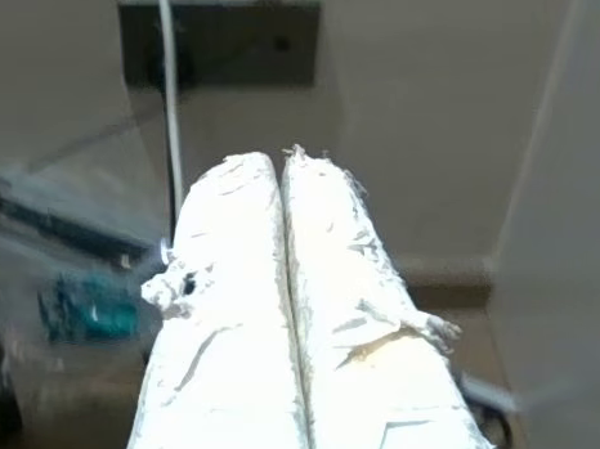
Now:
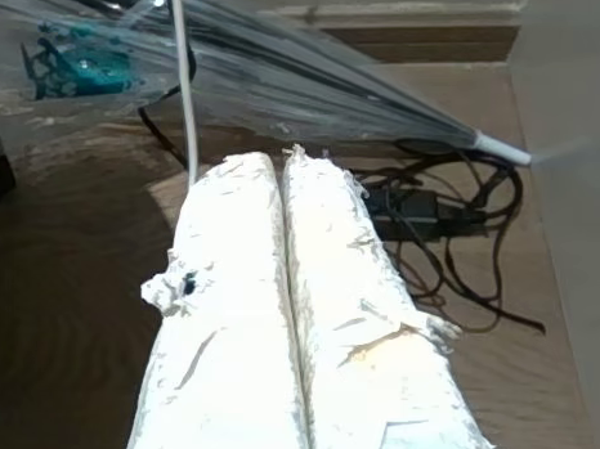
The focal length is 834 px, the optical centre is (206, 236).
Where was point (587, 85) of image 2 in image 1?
[559, 332]
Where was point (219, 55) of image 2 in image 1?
hidden
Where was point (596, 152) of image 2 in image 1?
[574, 394]
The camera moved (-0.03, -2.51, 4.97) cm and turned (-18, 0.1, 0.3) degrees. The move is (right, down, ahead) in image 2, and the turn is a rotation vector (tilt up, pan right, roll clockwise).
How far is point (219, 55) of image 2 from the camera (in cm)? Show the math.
In image 1: hidden, so can't triangulate
Depth ≈ 79.5 cm
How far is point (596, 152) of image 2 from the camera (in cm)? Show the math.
In image 1: (574, 394)
Lens distortion: small
Without the rotation = (574, 394) rotated by (18, -0.1, -0.3) degrees = (569, 128)
Shift in x = 569 - 596 = -27 px
Pixels from centre = 569 - 206 = 363 px
Depth = (focal length × move right - pixels from centre × move ahead) / shift = (834 × (-0.03) - 363 × 4.97) / (-27) = (-25.02 - 1804.11) / (-27) = -1829.13 / (-27) = 67.7 cm
